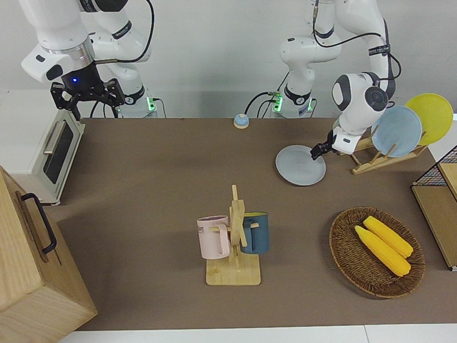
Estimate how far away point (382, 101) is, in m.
0.791
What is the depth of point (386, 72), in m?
0.871
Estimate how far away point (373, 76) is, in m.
0.864
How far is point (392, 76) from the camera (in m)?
0.869
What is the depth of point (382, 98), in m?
0.794
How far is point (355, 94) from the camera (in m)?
0.829
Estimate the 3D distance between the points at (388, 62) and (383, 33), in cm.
8.4
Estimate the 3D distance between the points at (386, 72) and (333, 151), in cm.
33.3
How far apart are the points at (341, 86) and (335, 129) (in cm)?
13.5
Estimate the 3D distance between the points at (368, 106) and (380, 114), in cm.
4.3
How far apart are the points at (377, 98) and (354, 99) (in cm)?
5.9
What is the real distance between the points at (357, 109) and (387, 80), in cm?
15.3
